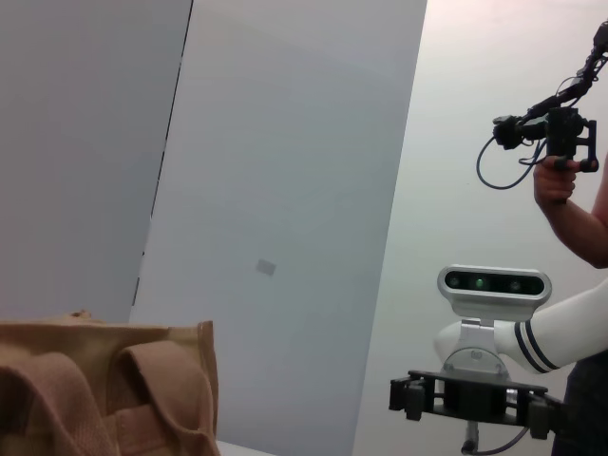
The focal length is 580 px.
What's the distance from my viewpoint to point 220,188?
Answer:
35.3 inches
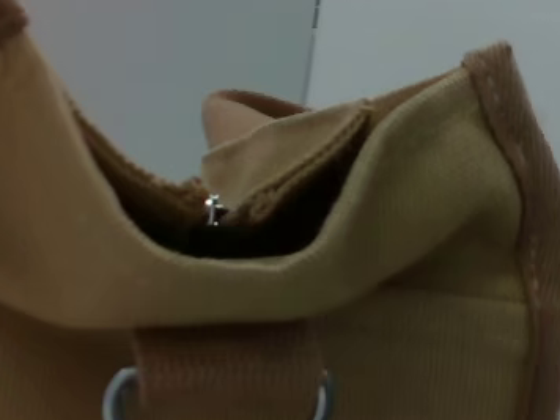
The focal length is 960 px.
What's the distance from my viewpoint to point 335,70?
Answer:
32.1 inches
